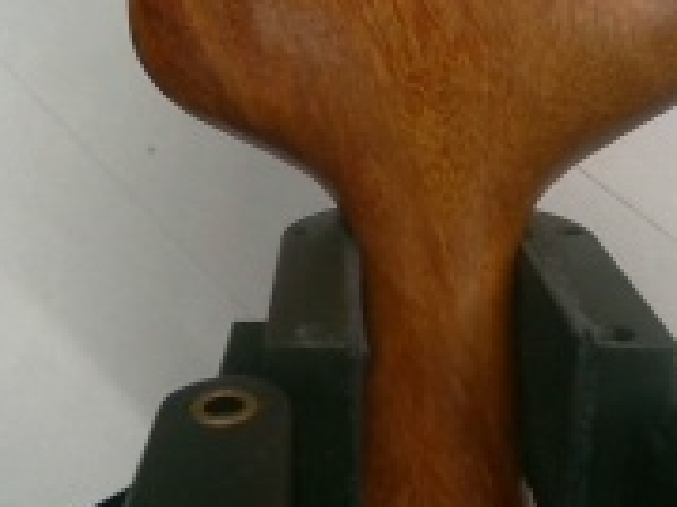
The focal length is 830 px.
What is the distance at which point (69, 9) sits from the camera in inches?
10.49

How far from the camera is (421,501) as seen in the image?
0.08m

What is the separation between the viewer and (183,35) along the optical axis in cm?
8.9

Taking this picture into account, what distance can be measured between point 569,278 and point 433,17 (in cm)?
3.0

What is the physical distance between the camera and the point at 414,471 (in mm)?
85

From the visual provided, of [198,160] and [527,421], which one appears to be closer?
[527,421]

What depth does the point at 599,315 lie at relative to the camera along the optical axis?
0.08 metres

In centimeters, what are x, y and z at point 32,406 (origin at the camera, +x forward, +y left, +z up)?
(21.0, 7.7, -3.9)

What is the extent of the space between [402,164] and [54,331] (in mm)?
157

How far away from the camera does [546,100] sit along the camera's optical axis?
86mm

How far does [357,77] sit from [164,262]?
0.485 feet

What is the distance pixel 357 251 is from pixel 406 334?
0.01 m

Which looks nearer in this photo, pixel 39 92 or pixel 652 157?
pixel 652 157

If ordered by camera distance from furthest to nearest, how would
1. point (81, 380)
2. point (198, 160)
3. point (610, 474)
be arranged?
point (198, 160)
point (81, 380)
point (610, 474)

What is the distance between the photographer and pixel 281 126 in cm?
9.0

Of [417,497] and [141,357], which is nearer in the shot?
[417,497]

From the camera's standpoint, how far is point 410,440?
8.5 centimetres

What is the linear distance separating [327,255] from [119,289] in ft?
0.47

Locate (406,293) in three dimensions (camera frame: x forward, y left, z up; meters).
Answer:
(0.088, -0.007, -0.004)

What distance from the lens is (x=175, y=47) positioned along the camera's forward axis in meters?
0.09

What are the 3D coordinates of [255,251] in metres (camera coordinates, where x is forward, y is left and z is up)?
(0.224, 0.022, 0.001)

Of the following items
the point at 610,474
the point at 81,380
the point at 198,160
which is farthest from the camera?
the point at 198,160
